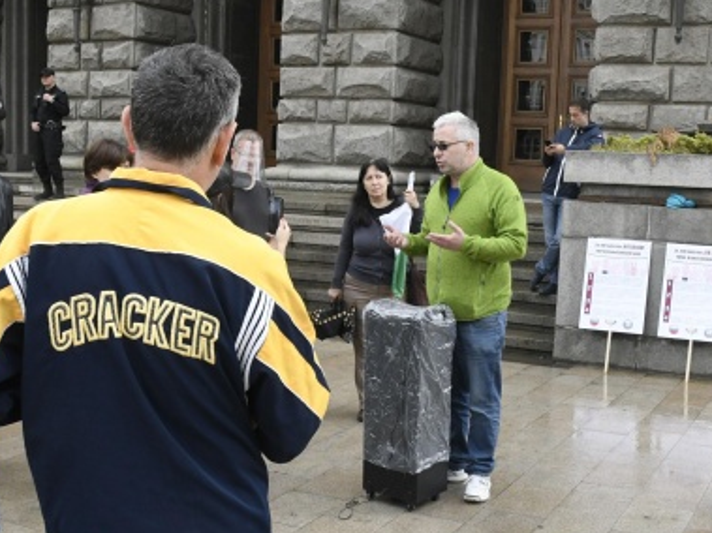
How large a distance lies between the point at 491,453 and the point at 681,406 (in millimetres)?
3014

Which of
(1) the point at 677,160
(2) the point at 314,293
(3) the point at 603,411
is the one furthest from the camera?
(2) the point at 314,293

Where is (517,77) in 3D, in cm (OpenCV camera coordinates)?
(246, -287, 1634)

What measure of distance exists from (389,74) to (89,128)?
520cm

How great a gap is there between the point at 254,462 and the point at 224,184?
4207 millimetres

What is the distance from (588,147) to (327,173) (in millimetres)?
4037

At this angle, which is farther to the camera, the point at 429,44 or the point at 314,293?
the point at 429,44

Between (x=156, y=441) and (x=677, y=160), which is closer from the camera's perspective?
(x=156, y=441)

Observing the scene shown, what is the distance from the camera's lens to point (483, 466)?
5.92m

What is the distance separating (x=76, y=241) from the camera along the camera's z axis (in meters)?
2.19

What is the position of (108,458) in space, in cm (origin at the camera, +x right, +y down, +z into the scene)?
(-50, 39, 218)

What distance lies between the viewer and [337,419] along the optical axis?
7688 mm

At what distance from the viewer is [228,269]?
2.15 m

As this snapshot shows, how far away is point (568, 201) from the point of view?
33.8ft

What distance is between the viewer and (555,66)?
1593 centimetres

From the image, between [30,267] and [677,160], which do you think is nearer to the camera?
[30,267]

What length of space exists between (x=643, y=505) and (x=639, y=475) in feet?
1.99

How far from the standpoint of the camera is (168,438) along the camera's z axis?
7.07ft

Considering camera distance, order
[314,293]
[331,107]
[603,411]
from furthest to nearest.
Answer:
[331,107] → [314,293] → [603,411]

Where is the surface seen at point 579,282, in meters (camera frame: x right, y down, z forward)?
(2.14, 0.15, 10.19)

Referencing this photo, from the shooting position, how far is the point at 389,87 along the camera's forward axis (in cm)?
1424

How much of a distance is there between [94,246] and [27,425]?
0.42 metres

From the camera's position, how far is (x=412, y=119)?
14.8 meters
